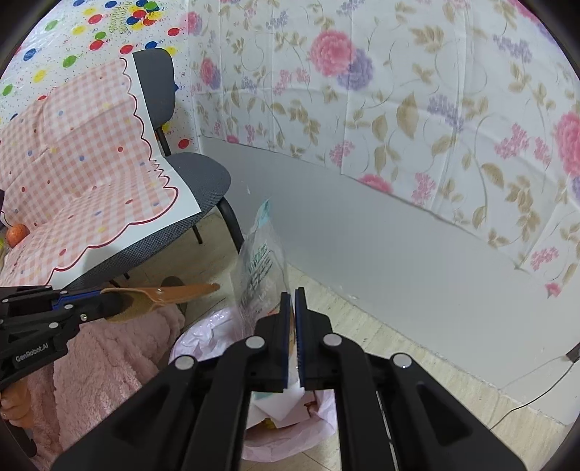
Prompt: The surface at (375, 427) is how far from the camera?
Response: I'd say 3.9 centimeters.

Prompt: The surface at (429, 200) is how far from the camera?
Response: I'd say 36.2 centimeters.

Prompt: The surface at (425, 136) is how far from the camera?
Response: I'd say 30.4 centimeters.

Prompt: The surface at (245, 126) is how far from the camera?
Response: I'd say 60.2 centimeters.

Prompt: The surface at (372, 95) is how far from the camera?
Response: I'd say 32.7 centimeters.

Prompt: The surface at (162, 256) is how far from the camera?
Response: I'd say 87.2 centimeters.

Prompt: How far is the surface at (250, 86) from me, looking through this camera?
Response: Around 50.1 centimeters.

